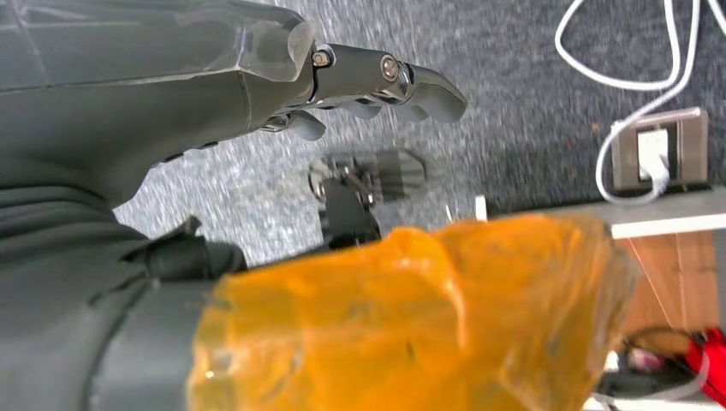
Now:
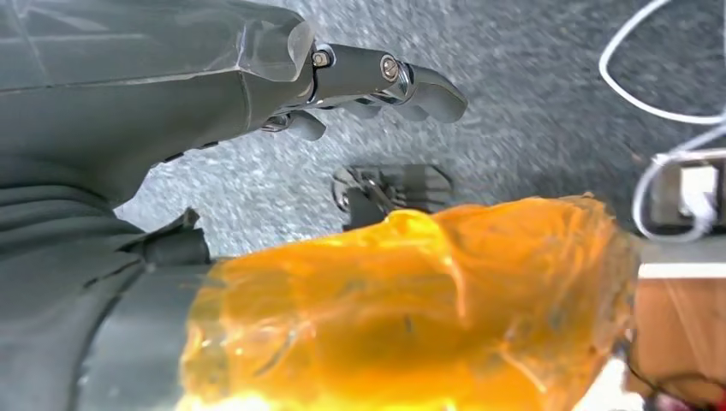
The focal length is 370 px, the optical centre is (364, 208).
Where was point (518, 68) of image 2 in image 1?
[479, 48]
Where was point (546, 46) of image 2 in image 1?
[504, 26]
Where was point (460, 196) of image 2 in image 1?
[433, 178]
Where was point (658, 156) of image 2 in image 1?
[616, 123]
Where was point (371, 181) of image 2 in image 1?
[346, 170]
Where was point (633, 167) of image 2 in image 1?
[593, 136]
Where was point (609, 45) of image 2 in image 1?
[561, 21]
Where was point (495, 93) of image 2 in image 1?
[459, 74]
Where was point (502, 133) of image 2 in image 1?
[468, 112]
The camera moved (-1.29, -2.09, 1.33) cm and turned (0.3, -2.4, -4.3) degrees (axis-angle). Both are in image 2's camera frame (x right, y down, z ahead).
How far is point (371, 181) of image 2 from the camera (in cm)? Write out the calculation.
Same point in image 1: (346, 170)
Lens distortion: small
Without the rotation = (346, 170) rotated by (-0.3, 2.4, 4.3) degrees = (364, 171)
Parallax in y = 171 - 181 = -10 px
Pixels from centre = 171 - 208 = -37 px
Depth = (focal length * move down - pixels from centre * move ahead) / parallax = (370 * (-2.09) - (-37) * 1.33) / (-10) = (-773.3 - (-49.21)) / (-10) = -724.09 / (-10) = 72.4 cm
